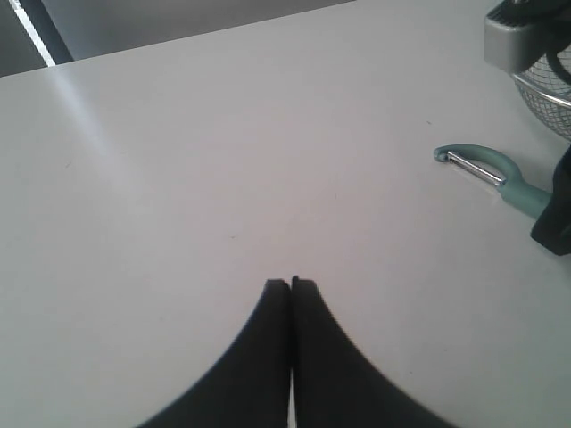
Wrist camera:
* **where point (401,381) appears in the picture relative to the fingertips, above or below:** Below.
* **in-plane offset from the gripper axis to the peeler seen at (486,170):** 15.4 cm right, 3.1 cm down.
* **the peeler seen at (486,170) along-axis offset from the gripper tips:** 22.4 cm.
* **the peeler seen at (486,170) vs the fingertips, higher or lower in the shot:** Higher.
